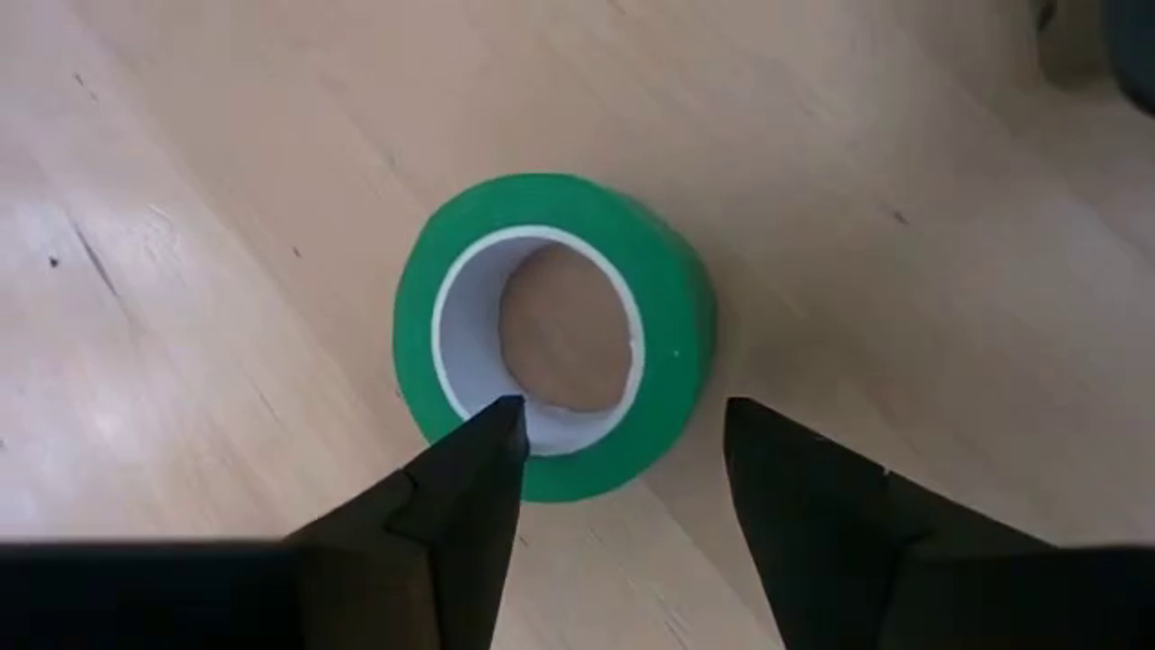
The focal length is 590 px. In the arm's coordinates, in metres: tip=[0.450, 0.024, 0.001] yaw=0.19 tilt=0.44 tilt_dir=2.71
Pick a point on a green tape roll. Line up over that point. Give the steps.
Green tape roll: at (556, 336)
Going straight down, the gripper lands at: (632, 421)
Error right in the picture: about -0.021 m
Error up in the picture: about 0.013 m
Picture right, in the arm's axes = (cos(yaw), sin(yaw)) = (cos(0.19), sin(0.19)) = (0.982, 0.189)
Picture up, in the arm's axes = (-sin(yaw), cos(yaw)) = (-0.189, 0.982)
Move = error right * picture right + error up * picture up = -0.021 * (0.982, 0.189) + 0.013 * (-0.189, 0.982) = (-0.023, 0.009) m
Goal = tip + move = (0.450, 0.024) + (-0.023, 0.009) = (0.427, 0.033) m
Distance to move = sqrt((-0.023)^2 + 0.009^2) = 0.025 m
Lined up before moving (within 0.02 m)? 0.025 >= 0.02, so no
